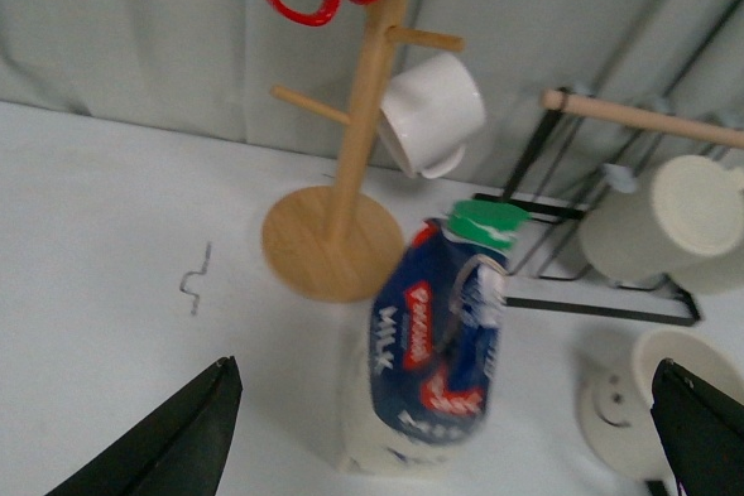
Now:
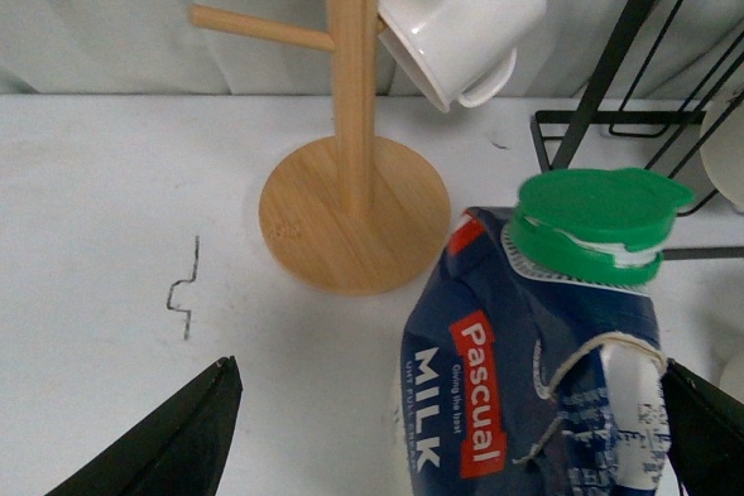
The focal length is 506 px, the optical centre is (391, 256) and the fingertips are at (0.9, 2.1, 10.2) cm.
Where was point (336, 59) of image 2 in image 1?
[348, 131]
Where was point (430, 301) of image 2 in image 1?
[393, 280]
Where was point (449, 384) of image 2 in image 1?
[400, 325]
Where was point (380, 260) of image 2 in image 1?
[349, 278]
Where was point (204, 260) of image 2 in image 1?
[212, 260]
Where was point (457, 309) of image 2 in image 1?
[411, 281]
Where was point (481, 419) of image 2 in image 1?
[419, 340]
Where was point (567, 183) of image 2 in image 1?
[474, 203]
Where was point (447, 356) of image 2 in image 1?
[401, 310]
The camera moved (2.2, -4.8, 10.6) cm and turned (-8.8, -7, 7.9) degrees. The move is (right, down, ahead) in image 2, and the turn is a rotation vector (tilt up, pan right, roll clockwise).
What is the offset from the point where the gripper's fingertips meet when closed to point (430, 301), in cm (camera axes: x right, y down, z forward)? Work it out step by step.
Match in image 1: (393, 280)
Lens distortion: small
Without the rotation = (393, 280) rotated by (8.8, 7, -7.9) degrees = (453, 197)
Disparity in y = 197 - 301 = -104 px
Pixels from centre = 197 - 256 = -59 px
Depth = (focal length × move down - pixels from centre × move ahead) / disparity = (506 × (-4.8) - (-59) × 10.6) / (-104) = (-2428.8 - (-625.4)) / (-104) = -1803.4 / (-104) = 17.3 cm
Right of the camera = (x - centre x) × depth / focal length = (430 - 391) × 17.3 / 506 = 1.3 cm
Down from the camera = (y - centre y) × depth / focal length = (301 - 256) × 17.3 / 506 = 1.5 cm
From the fingertips = (right, down, depth) - fingertips = (1.3, 1.5, 17.3) - (0.9, 2.1, 10.2) = (0.4, -0.6, 7.1) cm
Is that point where the fingertips would close? no
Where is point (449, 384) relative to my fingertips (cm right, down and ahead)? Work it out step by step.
Match in image 1: (400, 325)
Lens distortion: small
Without the rotation = (400, 325) rotated by (8.8, 7, -7.9) degrees = (466, 241)
Disparity in y = 241 - 384 = -143 px
Pixels from centre = 241 - 256 = -15 px
Depth = (focal length × move down - pixels from centre × move ahead) / disparity = (506 × (-4.8) - (-15) × 10.6) / (-143) = (-2428.8 - (-159)) / (-143) = -2269.8 / (-143) = 15.9 cm
Right of the camera = (x - centre x) × depth / focal length = (449 - 391) × 15.9 / 506 = 1.8 cm
Down from the camera = (y - centre y) × depth / focal length = (384 - 256) × 15.9 / 506 = 4.0 cm
From the fingertips = (right, down, depth) - fingertips = (1.8, 4.0, 15.9) - (0.9, 2.1, 10.2) = (0.9, 1.9, 5.7) cm
Is that point where the fingertips would close? no
